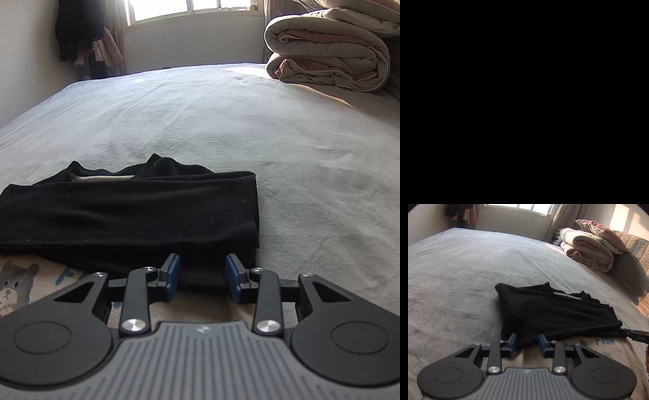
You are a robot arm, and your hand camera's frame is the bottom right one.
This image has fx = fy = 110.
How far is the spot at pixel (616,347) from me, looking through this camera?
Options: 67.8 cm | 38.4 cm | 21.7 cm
21.7 cm
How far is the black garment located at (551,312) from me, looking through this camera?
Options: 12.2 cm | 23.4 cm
23.4 cm
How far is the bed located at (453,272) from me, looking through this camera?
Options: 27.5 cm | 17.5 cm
27.5 cm
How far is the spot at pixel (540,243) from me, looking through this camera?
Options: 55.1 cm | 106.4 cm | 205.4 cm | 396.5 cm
106.4 cm
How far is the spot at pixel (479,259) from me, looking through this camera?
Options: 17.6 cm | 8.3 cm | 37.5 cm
37.5 cm
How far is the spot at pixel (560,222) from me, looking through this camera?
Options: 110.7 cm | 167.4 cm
167.4 cm
